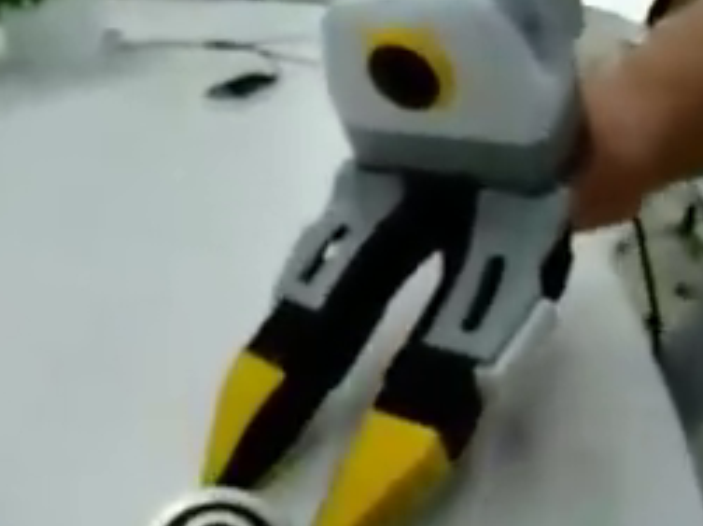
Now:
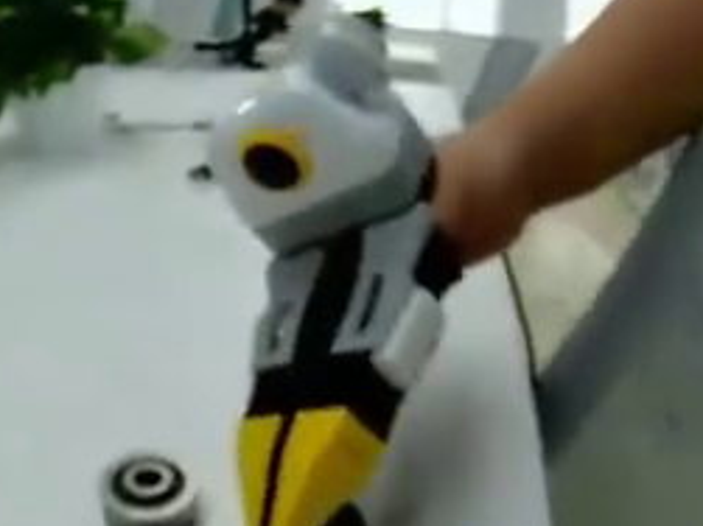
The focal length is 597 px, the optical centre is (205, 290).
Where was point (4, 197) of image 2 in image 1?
out of view
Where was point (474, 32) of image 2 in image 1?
out of view
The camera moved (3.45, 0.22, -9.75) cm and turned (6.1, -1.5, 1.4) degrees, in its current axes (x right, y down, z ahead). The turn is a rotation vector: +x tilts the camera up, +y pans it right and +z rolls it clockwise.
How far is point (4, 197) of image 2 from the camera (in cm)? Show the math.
Same point in image 1: out of view, so can't triangulate
Depth ≈ 66.5 cm
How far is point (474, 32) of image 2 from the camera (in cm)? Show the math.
Same point in image 1: out of view, so can't triangulate
Depth ≈ 415.7 cm
